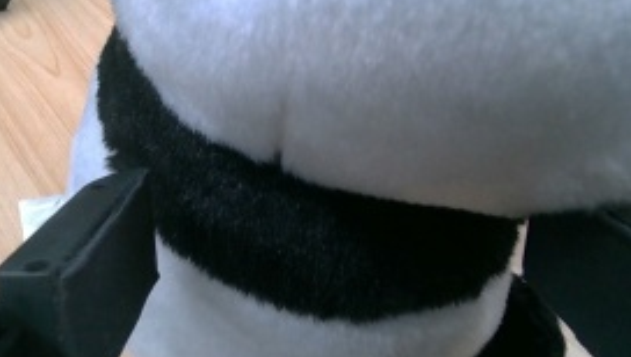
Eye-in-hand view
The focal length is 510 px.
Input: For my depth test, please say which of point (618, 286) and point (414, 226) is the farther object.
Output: I'd go with point (414, 226).
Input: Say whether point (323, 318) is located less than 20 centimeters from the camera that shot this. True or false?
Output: True.
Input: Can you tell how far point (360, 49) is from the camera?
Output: Somewhere near 7.4 centimeters.
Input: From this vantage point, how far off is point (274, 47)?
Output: 7.8 centimeters or so.
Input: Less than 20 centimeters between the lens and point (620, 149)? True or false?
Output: True.
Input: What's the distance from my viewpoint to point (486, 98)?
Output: Somewhere near 7.4 centimeters.
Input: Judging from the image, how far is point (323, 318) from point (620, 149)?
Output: I'd say 6.4 centimeters.
